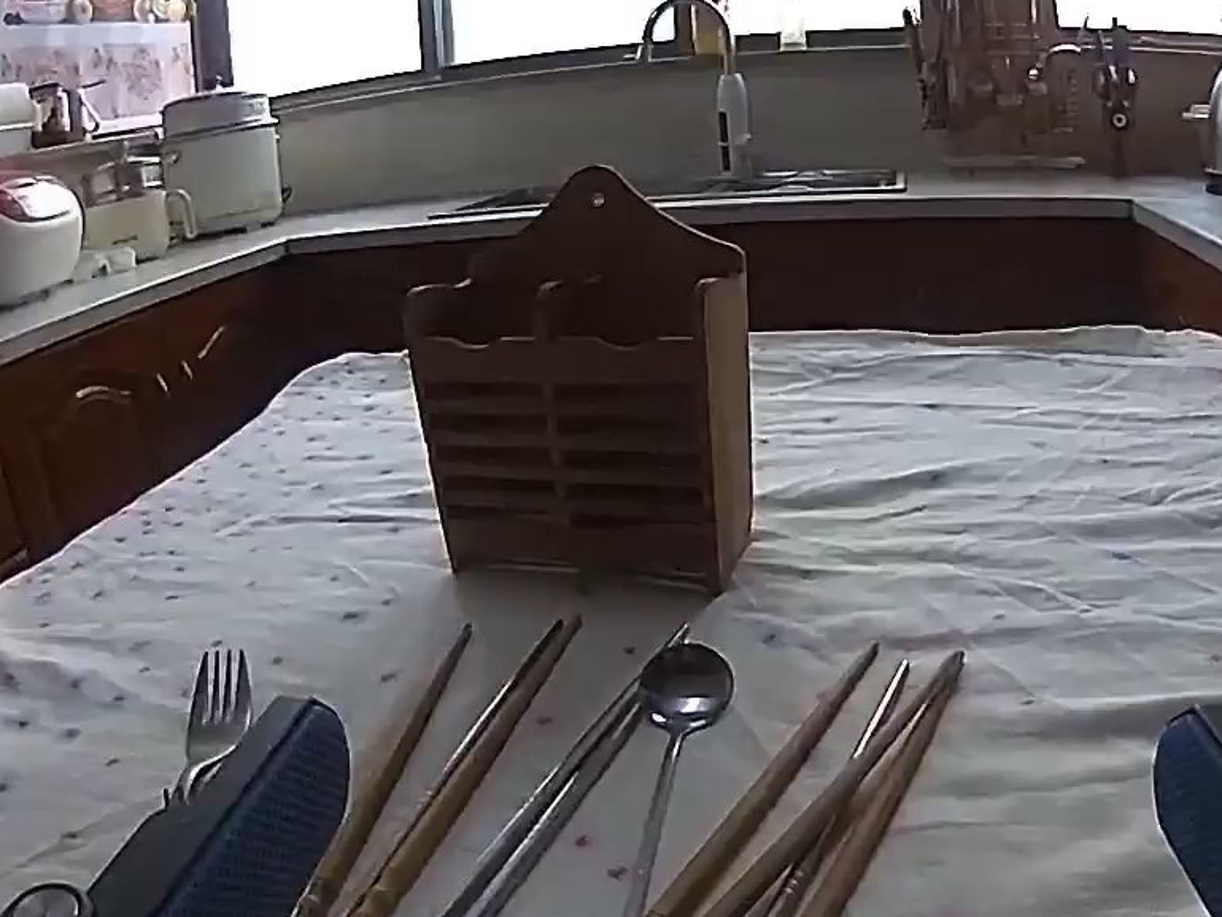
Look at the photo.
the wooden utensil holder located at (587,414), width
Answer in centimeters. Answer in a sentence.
The true width of the wooden utensil holder located at (587,414) is 16 cm.
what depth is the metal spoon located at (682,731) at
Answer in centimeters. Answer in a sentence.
The camera is separated from the metal spoon located at (682,731) by 34 cm.
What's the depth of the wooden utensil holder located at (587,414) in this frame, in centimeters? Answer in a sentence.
Looking through the camera, the wooden utensil holder located at (587,414) is about 43 cm away.
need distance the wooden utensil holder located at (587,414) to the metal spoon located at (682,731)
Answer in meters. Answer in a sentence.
The vector from the wooden utensil holder located at (587,414) to the metal spoon located at (682,731) has a length of 0.15 m.
